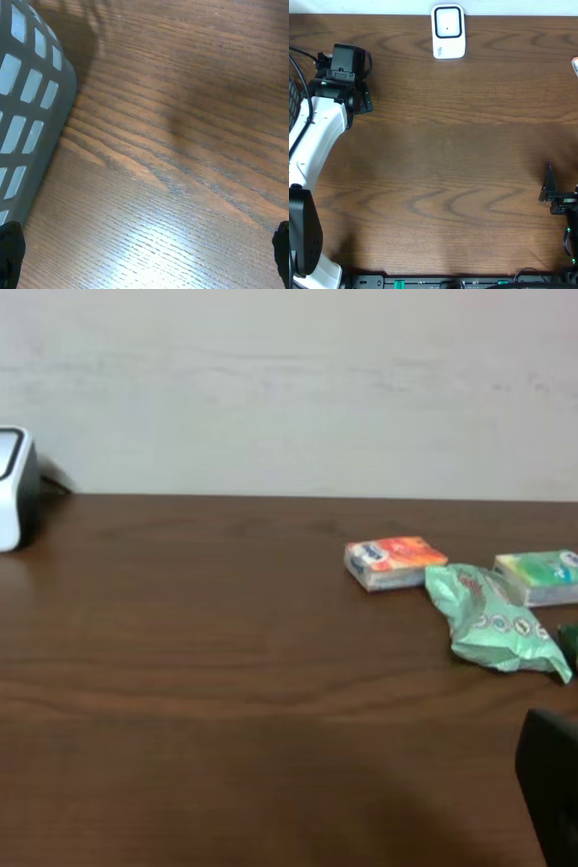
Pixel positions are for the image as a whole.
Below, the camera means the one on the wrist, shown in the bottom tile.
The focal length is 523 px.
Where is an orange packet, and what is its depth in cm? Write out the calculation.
Pixel: (394, 561)
Endpoints: (346, 569), (445, 556)
Span in pixels = sqrt((445 - 346)^2 + (569 - 556)^2) = 100 px
Actual span: about 8.5 cm
Depth = focal length * actual span / span in pixels = 523 * 8.5 / 100 = 44.5 cm
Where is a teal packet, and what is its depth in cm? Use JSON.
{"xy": [554, 577], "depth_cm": 42.3}
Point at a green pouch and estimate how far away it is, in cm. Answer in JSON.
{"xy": [495, 623], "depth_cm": 35.5}
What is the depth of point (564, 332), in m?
0.53
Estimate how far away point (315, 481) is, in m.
0.61
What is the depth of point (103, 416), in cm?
56.7
